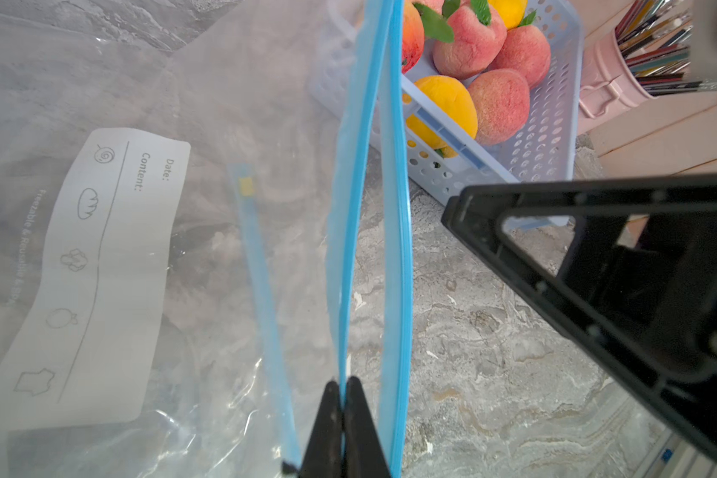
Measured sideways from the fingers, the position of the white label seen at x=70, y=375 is 148 mm to the left.
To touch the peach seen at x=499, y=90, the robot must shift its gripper 156 mm to the right, 74 mm up and 250 mm forward.
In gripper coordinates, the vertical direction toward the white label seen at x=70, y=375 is down.
